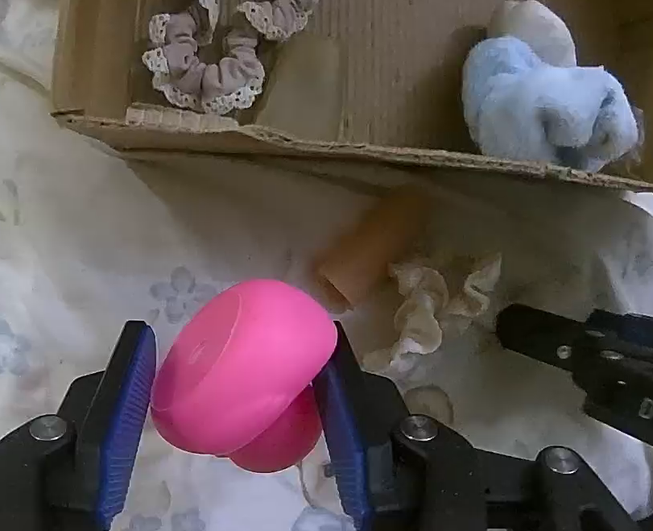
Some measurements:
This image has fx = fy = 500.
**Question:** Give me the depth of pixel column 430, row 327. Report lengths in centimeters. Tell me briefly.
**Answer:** In camera coordinates, pixel column 430, row 327 has a depth of 16.3 cm.

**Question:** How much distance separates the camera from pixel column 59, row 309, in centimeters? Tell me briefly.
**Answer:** Seen from the camera, pixel column 59, row 309 lies at a depth of 16.1 cm.

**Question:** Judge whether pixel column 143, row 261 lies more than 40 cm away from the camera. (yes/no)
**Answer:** No.

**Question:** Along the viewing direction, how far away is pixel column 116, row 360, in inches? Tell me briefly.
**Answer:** Pixel column 116, row 360 lies at roughly 3.8 in from the camera.

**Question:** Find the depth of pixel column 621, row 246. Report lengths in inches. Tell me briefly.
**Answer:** Pixel column 621, row 246 has a depth from the camera of 9.2 in.

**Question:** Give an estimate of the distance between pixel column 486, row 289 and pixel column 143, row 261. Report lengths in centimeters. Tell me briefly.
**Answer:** The distance from pixel column 486, row 289 to pixel column 143, row 261 is 12.2 cm.

